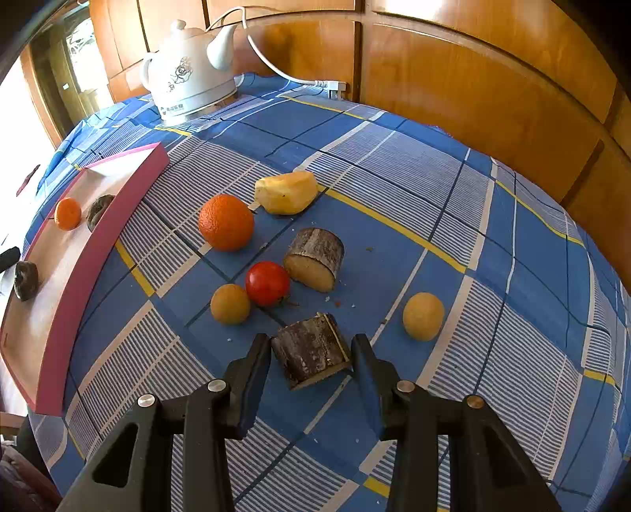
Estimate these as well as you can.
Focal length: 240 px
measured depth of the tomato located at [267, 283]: 5.3 inches.
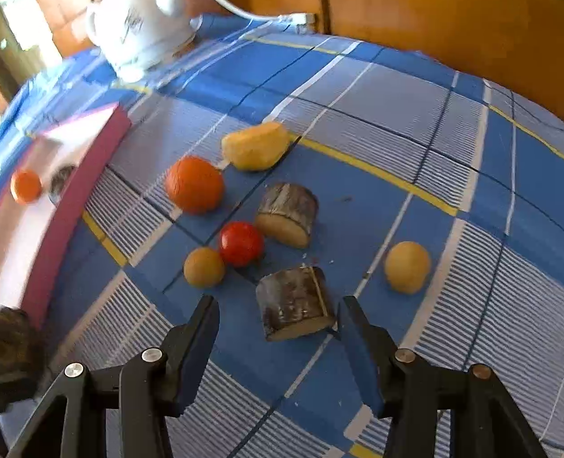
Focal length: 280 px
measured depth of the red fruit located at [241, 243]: 5.9 inches.
